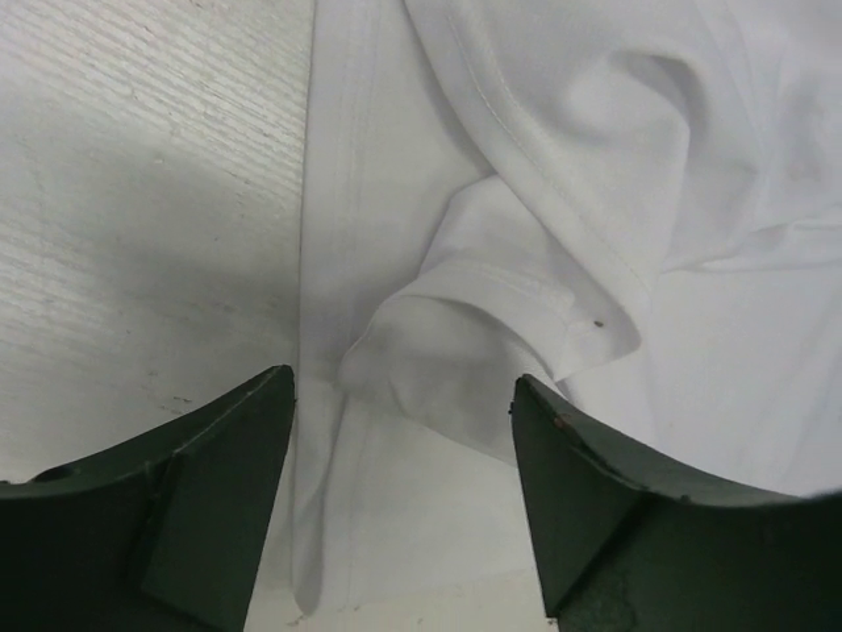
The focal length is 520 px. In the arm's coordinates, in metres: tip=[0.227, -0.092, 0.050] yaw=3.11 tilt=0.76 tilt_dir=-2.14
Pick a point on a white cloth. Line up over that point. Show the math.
White cloth: at (641, 256)
Going straight down, the gripper lands at: (359, 347)
Offset right in the image ≈ 0.090 m
Offset up in the image ≈ 0.032 m
Image right, in the arm's axes = (cos(yaw), sin(yaw)) = (cos(3.11), sin(3.11)) = (-1.000, 0.032)
Image up, in the arm's axes = (-sin(yaw), cos(yaw)) = (-0.032, -1.000)
Move = offset right × image right + offset up × image up = 0.090 × (-1.000, 0.032) + 0.032 × (-0.032, -1.000) = (-0.091, -0.029) m
Target = tip + move = (0.227, -0.092) + (-0.091, -0.029) = (0.136, -0.121) m
Length of the move = √((-0.091)² + (-0.029)²) = 0.096 m
Lined up before moving (within 0.02 m)? 0.096 ≥ 0.02, so no
